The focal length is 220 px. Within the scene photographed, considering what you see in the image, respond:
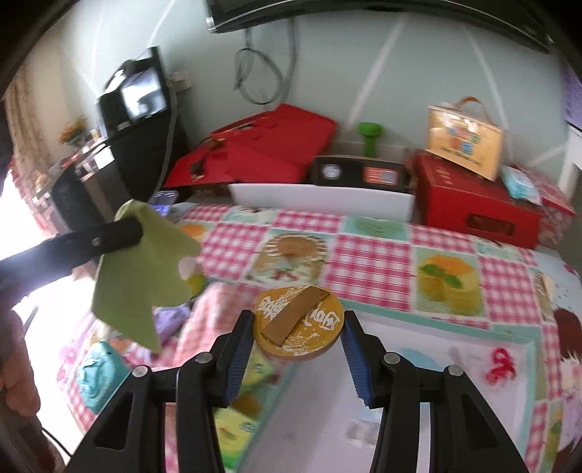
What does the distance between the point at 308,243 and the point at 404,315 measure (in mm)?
191

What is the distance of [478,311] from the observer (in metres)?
0.218

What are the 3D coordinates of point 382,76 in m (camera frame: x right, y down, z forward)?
(0.238, -0.492, 0.430)

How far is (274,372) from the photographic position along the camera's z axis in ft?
0.736

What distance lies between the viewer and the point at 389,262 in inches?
11.99

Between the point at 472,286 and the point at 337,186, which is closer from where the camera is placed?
the point at 472,286

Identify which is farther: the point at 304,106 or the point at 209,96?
the point at 209,96

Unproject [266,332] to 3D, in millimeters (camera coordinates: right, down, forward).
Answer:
(-14, 36, 102)

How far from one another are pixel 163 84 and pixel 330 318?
891 mm

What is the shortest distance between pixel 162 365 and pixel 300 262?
251 mm

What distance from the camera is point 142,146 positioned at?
533mm

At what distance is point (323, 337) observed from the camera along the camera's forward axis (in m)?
0.100

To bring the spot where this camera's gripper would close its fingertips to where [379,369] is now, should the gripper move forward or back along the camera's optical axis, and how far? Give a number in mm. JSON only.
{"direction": "back", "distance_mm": 58}

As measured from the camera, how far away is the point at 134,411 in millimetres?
42

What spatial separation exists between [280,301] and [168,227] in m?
0.103

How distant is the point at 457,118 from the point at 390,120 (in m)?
0.216

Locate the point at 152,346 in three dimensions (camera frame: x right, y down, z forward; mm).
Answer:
(-100, 63, 125)

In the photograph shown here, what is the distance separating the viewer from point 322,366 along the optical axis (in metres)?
0.217

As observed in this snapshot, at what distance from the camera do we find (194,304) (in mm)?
303

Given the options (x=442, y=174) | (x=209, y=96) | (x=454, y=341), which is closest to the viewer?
(x=454, y=341)

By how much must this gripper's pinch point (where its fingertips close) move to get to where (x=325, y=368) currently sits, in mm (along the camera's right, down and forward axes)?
(31, 82, 87)

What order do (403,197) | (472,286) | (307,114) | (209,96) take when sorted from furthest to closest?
(209,96)
(307,114)
(403,197)
(472,286)

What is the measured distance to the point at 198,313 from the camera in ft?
0.827

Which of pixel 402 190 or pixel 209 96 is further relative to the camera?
pixel 209 96

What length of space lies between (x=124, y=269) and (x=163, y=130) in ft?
2.352

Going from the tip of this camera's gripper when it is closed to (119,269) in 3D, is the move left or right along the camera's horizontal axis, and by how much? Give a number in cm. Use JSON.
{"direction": "left", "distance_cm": 11.1}

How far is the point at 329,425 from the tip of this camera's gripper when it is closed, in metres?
0.137
